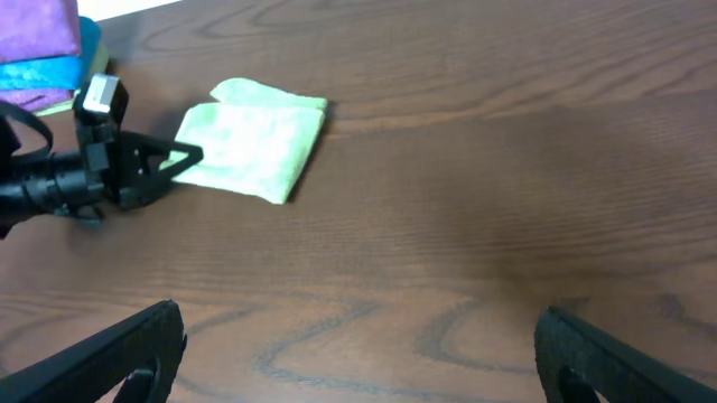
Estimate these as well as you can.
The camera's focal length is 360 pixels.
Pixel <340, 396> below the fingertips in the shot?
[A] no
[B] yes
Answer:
[B] yes
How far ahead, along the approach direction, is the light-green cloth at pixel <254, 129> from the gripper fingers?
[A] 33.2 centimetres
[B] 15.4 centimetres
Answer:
[A] 33.2 centimetres
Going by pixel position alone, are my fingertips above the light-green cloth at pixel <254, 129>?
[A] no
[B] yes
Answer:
[A] no
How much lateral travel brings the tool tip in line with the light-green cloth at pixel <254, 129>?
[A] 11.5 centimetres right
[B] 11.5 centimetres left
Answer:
[B] 11.5 centimetres left
